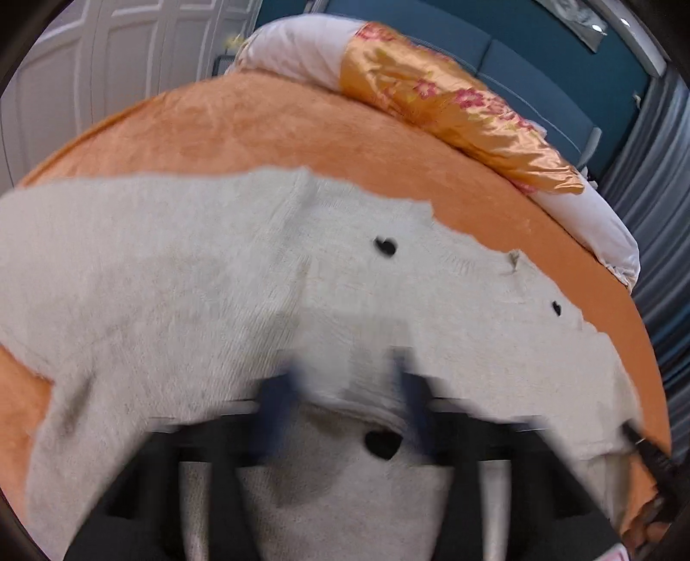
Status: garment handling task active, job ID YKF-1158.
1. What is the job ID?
The job ID is YKF-1158.
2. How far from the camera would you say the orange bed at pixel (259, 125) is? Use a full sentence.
The orange bed at pixel (259, 125) sits 0.295 m from the camera.
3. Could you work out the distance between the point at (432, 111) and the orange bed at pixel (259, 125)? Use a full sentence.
The actual distance between the point at (432, 111) and the orange bed at pixel (259, 125) is close to 0.452 m.
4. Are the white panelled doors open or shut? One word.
Shut
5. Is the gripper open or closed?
It is open.
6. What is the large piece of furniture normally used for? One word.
Sleeping
